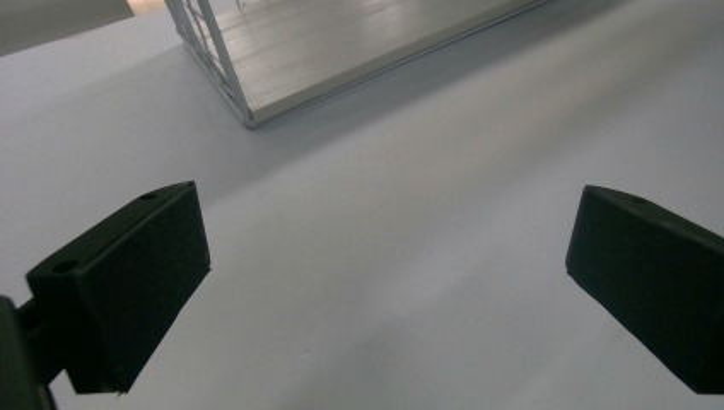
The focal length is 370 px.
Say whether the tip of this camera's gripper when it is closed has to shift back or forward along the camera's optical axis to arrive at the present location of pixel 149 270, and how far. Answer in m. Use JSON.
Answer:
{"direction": "back", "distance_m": 0.040}

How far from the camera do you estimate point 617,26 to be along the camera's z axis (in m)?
0.283

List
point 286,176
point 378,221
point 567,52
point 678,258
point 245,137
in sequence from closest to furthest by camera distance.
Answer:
point 678,258 < point 378,221 < point 286,176 < point 245,137 < point 567,52

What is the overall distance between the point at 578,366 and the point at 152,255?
0.145m

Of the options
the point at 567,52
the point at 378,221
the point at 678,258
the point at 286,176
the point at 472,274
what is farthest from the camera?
the point at 567,52

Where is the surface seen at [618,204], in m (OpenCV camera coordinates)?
(0.055, 0.000, 0.079)

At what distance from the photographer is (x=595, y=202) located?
8.6 centimetres

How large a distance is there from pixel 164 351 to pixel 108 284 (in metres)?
0.108

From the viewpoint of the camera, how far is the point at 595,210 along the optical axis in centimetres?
8.6

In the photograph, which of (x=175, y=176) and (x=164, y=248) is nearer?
(x=164, y=248)

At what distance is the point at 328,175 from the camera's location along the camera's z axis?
8.18 inches

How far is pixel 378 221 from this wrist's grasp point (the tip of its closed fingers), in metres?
0.074

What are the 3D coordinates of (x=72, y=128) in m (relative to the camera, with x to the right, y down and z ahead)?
(-0.201, -0.053, 0.255)

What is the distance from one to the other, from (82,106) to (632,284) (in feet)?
1.112

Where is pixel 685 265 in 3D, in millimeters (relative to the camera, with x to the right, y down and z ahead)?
(58, 11, 66)

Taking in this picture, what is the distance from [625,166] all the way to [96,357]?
23.3 centimetres

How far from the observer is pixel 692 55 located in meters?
0.253

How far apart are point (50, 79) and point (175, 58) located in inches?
3.97

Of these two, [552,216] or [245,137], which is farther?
[245,137]

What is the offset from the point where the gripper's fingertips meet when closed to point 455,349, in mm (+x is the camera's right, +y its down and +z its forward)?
(26, 54, 32)

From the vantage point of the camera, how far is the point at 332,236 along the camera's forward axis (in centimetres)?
18.2

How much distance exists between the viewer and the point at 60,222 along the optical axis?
0.201 metres

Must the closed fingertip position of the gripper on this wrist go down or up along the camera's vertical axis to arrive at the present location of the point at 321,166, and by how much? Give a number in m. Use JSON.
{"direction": "up", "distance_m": 0.024}

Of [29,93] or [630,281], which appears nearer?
[630,281]

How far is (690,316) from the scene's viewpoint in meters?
0.066

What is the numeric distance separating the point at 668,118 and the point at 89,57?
1.438 ft

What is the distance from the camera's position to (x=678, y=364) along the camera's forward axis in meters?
0.068
